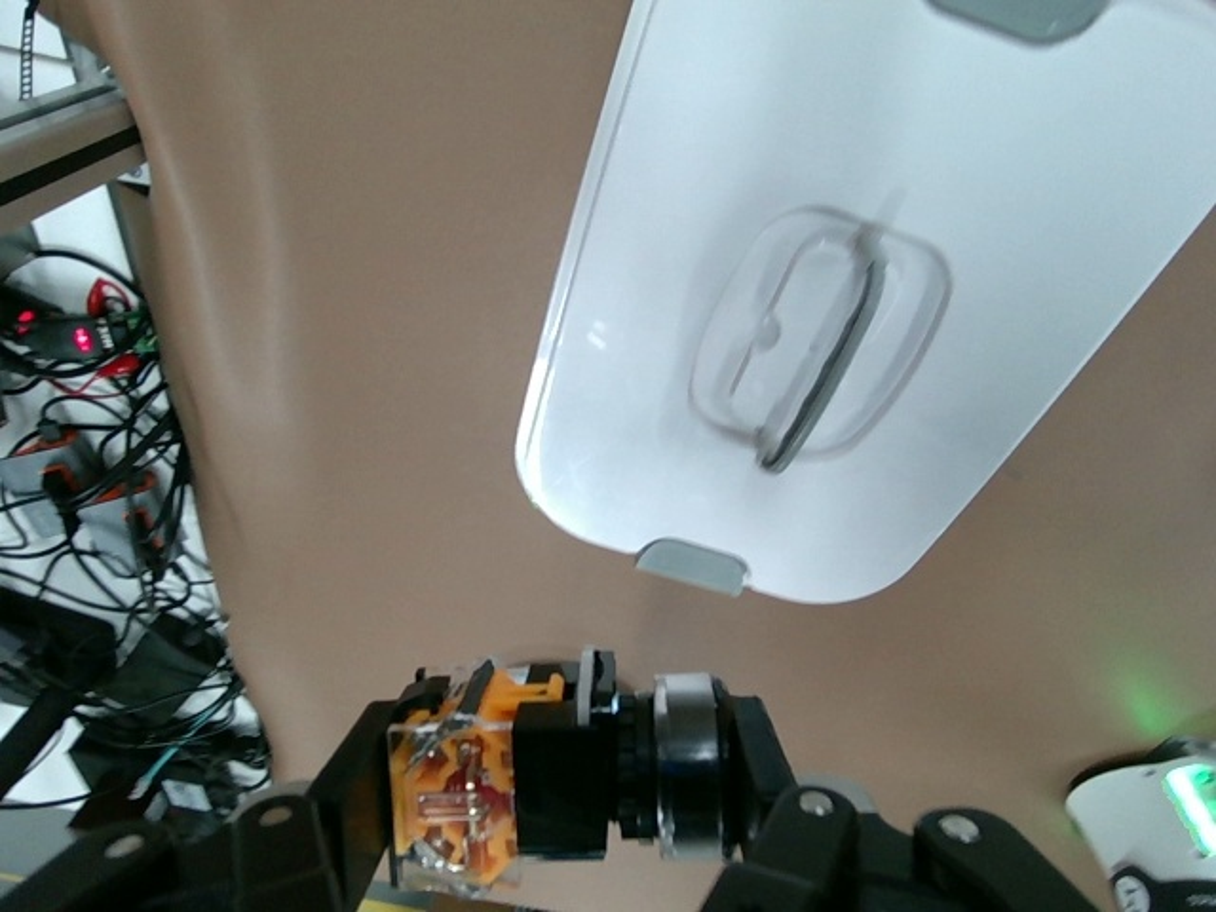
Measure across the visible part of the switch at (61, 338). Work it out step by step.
Real size ≈ 6.8 cm
Opposite edges: (19, 338), (107, 338)
Size in the image = 107 - 19 = 88 px
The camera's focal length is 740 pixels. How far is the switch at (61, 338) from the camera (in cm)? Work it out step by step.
Depth = focal length × real size / size in the image = 740 × 6.8 / 88 = 57.2 cm
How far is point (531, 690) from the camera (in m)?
0.142
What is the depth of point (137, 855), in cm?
10.0
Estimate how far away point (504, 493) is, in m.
0.625
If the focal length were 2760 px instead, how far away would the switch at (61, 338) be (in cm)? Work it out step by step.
Depth = focal length × real size / size in the image = 2760 × 6.8 / 88 = 213.3 cm
